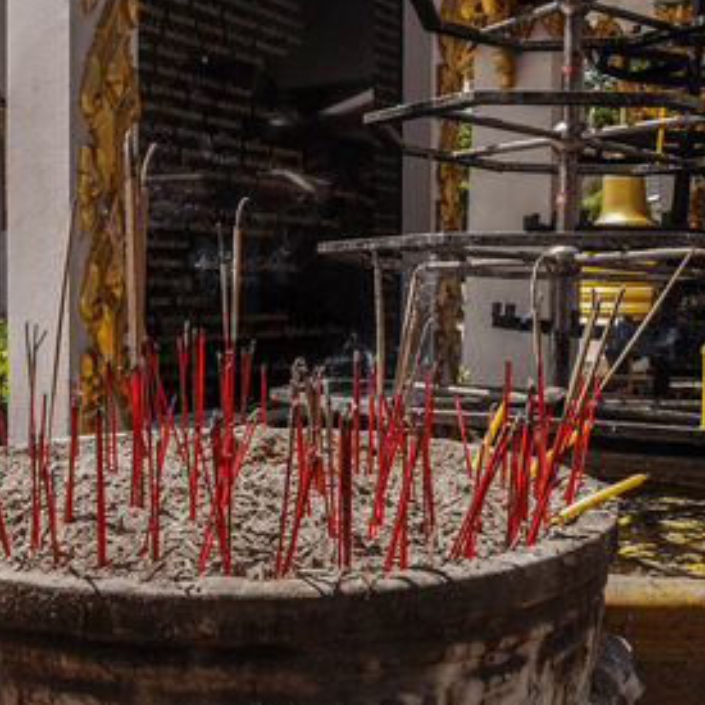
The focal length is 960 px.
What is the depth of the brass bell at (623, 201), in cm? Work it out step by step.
Endpoints: (594, 222), (653, 222)
Actual span ≈ 20.6 cm
Apparent span = 653 - 594 = 59 px
Distance = focal length * actual span / apparent span = 960 * 20.6 / 59 = 335.2 cm
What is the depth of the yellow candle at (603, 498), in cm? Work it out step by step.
Endpoints: (550, 522), (647, 474)
Actual span ≈ 14.9 cm
Apparent span = sqrt((647 - 550)^2 + (522 - 474)^2) = 108 px
Distance = focal length * actual span / apparent span = 960 * 14.9 / 108 = 132.4 cm
